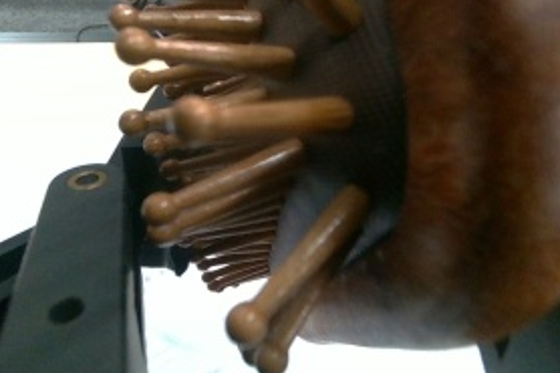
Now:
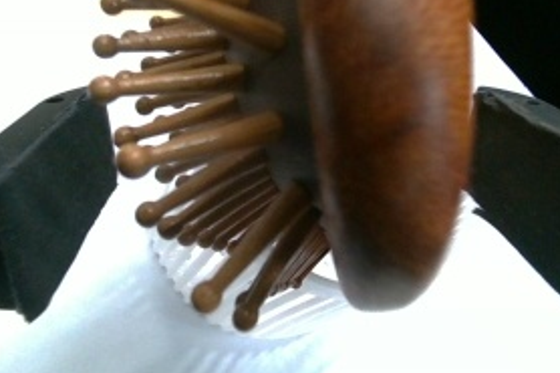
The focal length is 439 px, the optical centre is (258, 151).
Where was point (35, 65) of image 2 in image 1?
out of view
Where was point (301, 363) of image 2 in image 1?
out of view
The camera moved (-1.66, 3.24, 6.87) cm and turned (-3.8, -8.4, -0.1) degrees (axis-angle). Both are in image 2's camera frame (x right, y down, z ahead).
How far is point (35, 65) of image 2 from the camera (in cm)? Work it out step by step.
Same point in image 1: out of view, so can't triangulate
Depth by eye ≈ 23.1 cm
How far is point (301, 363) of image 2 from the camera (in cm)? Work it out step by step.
Same point in image 1: out of view, so can't triangulate
Depth by eye ≈ 20.4 cm
